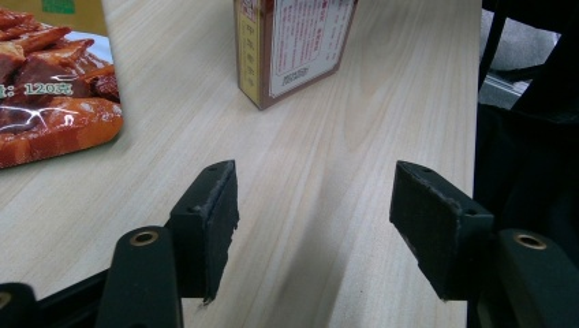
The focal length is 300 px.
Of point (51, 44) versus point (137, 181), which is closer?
point (137, 181)

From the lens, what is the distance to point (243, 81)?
0.159 m

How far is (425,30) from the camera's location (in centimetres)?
22.3

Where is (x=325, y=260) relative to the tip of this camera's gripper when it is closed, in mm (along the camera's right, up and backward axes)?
(6, -34, -14)

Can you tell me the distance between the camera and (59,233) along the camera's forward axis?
11.5cm

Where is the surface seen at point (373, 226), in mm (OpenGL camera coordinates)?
(39, -29, -139)

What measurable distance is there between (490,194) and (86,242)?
0.280 metres

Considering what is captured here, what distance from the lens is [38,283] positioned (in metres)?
0.106

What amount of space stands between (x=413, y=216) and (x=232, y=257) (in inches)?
2.88

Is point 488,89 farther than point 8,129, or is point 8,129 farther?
point 488,89

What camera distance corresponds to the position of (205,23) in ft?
0.612

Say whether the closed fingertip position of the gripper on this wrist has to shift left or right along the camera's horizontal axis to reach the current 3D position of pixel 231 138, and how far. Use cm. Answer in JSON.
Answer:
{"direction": "left", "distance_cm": 3.9}

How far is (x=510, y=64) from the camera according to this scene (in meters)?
1.301

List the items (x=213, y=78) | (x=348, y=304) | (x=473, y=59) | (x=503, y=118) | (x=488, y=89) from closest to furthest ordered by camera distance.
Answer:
(x=348, y=304)
(x=213, y=78)
(x=473, y=59)
(x=503, y=118)
(x=488, y=89)

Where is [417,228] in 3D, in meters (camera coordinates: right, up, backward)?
(0.036, -0.018, -0.084)

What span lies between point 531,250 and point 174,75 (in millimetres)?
166

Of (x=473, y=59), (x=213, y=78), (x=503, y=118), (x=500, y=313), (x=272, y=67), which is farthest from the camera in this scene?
(x=503, y=118)

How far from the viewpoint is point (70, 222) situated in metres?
0.118

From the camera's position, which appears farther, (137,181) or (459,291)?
(137,181)

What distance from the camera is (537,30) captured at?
1.485 m

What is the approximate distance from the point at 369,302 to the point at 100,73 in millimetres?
167

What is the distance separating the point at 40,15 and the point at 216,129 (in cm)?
11.5

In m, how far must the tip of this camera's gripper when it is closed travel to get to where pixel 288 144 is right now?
0.045

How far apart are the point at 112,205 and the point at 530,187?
29.4cm

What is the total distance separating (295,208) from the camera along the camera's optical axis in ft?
0.449

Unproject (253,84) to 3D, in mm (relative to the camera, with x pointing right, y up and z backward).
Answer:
(-19, 41, -152)

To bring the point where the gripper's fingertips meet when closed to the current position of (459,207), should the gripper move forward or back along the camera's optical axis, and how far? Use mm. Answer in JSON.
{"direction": "back", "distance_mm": 45}
